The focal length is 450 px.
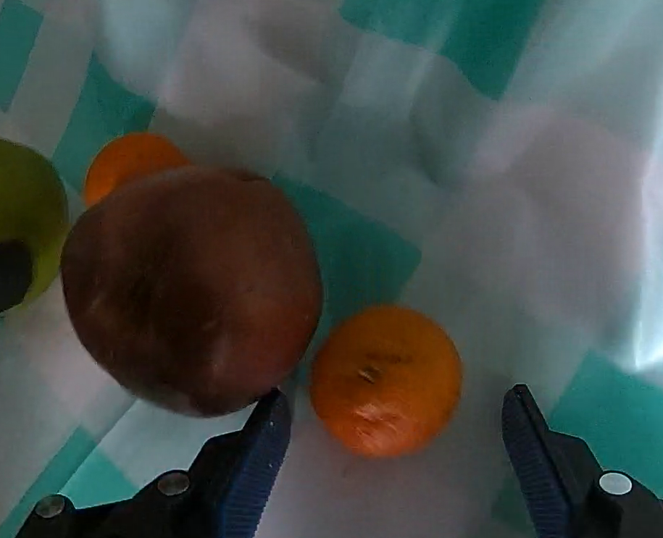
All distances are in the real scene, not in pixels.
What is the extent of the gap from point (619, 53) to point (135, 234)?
4.27 inches

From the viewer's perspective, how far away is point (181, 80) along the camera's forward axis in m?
0.14

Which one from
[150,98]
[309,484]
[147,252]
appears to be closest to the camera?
[147,252]

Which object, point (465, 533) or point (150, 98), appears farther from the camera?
point (150, 98)

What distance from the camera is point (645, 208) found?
0.288 feet

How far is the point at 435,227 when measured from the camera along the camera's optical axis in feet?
0.40

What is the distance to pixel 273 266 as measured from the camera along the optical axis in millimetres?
90

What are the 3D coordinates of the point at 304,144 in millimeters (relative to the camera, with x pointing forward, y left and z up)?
(133, 9, 38)

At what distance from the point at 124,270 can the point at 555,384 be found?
108 millimetres

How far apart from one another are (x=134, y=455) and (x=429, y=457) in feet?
0.28

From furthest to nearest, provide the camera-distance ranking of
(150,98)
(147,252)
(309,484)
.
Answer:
1. (150,98)
2. (309,484)
3. (147,252)

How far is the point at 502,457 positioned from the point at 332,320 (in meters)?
0.06

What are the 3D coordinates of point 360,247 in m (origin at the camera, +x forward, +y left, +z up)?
(0.130, -0.008, 0.006)

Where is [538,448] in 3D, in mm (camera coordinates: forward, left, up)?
(81, -42, -38)

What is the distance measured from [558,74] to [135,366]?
0.11 metres

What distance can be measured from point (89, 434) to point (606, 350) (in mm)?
153

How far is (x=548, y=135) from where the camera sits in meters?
0.10

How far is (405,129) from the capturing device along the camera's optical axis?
117 millimetres

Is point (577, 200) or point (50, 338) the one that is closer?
point (577, 200)

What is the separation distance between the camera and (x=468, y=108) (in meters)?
0.10

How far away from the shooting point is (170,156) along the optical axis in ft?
0.43

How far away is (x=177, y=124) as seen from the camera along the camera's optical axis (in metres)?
0.15
